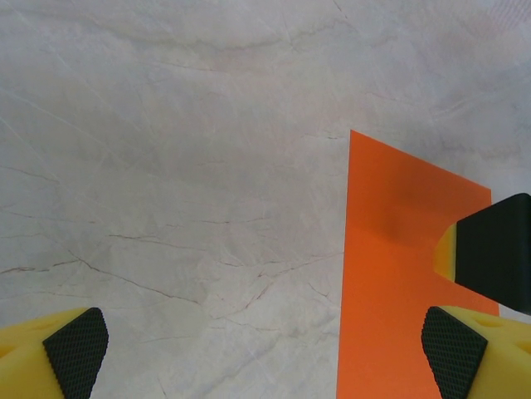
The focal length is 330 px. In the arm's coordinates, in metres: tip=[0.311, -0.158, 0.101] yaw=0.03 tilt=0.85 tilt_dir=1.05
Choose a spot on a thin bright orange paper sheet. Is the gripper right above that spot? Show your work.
Thin bright orange paper sheet: pixel (404, 199)
Spot straight below the gripper: (178, 306)
Offset right in the image ≈ 0.175 m
Offset up in the image ≈ 0.073 m
Image right, in the arm's axes = (cos(yaw), sin(yaw)) = (cos(0.03), sin(0.03)) = (1.000, 0.030)
Image up, in the arm's axes = (-sin(yaw), cos(yaw)) = (-0.030, 1.000)
Move = offset right × image right + offset up × image up = 0.175 × (1.000, 0.030) + 0.073 × (-0.030, 1.000) = (0.173, 0.078) m
New position = tip + move = (0.311, -0.158) + (0.173, 0.078) = (0.484, -0.080) m
Length of the move = √(0.173² + 0.078²) = 0.190 m
Lined up (within 0.02 m)? 0.190 ≥ 0.02, so no
